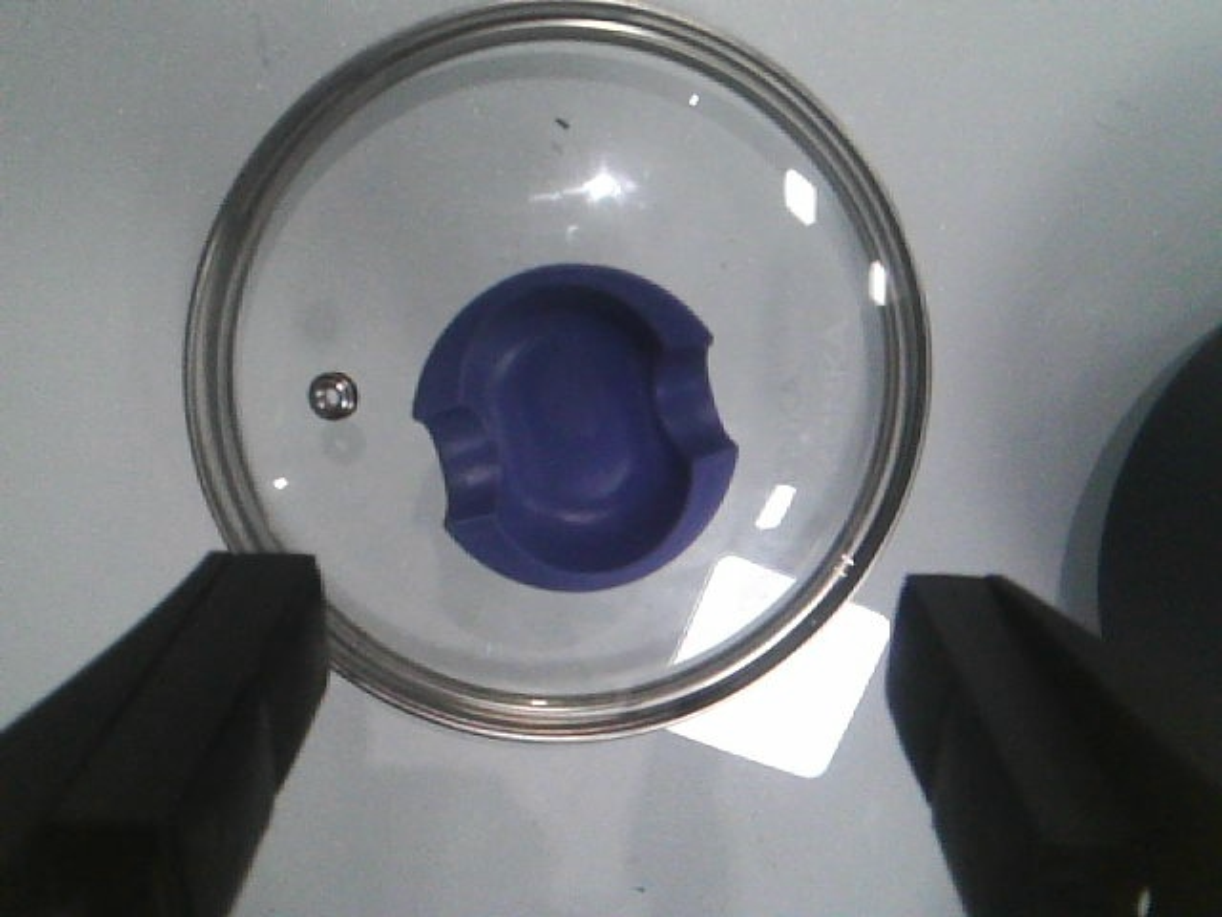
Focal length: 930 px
What does the purple-blue knob at (575,449) measure across?
(A) 17mm (B) 30mm (C) 93mm (D) 53mm
(D) 53mm
